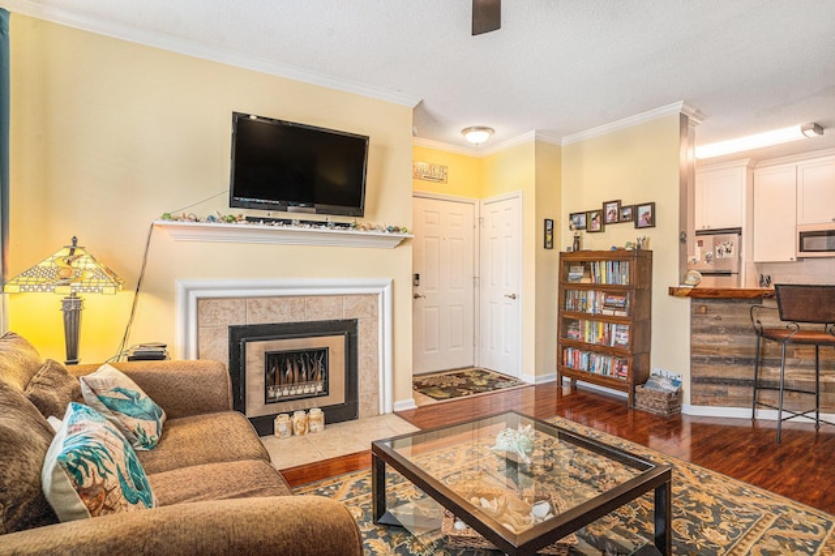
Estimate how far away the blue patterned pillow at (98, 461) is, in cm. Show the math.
Endpoints: (77, 402), (77, 520)
Physical span: about 27.8 cm
Apparent span = 520 - 402 = 118 px
Focal length: about 430 px
Depth = focal length * physical span / apparent span = 430 * 27.8 / 118 = 101.3 cm
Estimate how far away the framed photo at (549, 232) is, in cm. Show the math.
Endpoints: (548, 218), (548, 249)
Physical span: about 33.2 cm
Apparent span = 249 - 218 = 31 px
Depth = focal length * physical span / apparent span = 430 * 33.2 / 31 = 460.5 cm
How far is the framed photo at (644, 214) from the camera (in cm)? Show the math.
Endpoints: (644, 203), (644, 228)
Physical span: about 23.5 cm
Apparent span = 228 - 203 = 25 px
Depth = focal length * physical span / apparent span = 430 * 23.5 / 25 = 404.2 cm
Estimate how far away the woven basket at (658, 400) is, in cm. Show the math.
Endpoints: (634, 398), (682, 403)
Physical span: about 38.9 cm
Apparent span = sqrt((682 - 634)^2 + (403 - 398)^2) = 48 px
Depth = focal length * physical span / apparent span = 430 * 38.9 / 48 = 348.5 cm
